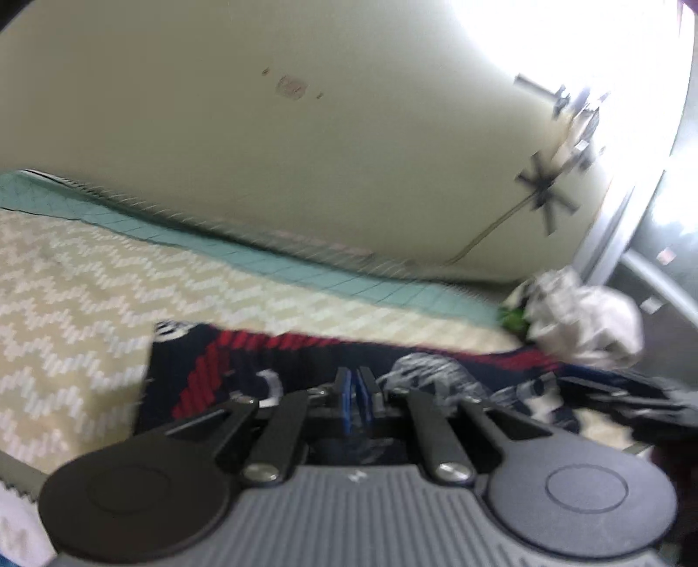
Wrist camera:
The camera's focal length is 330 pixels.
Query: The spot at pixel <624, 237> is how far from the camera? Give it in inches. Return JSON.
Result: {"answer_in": 23}
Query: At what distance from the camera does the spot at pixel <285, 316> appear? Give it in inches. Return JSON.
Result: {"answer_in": 12}
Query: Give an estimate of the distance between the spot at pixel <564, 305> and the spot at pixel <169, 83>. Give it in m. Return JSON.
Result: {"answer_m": 0.62}
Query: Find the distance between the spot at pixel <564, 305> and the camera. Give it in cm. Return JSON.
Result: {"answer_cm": 41}
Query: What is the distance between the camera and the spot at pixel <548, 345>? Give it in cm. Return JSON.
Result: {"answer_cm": 41}
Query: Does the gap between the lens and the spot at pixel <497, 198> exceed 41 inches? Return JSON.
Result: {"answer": false}
